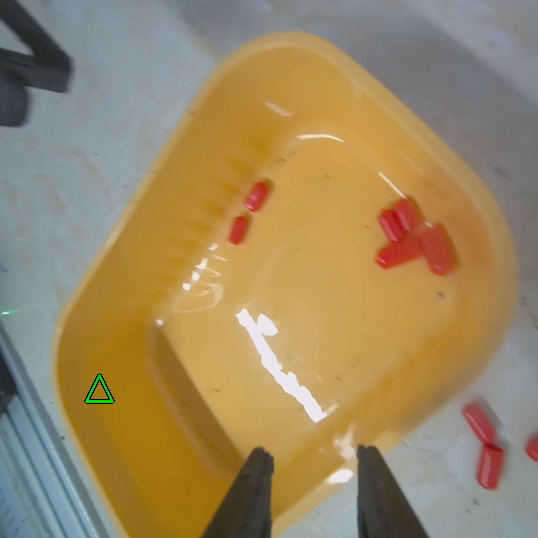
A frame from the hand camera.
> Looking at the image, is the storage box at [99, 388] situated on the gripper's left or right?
Left
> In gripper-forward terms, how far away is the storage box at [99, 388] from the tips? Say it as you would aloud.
Three inches
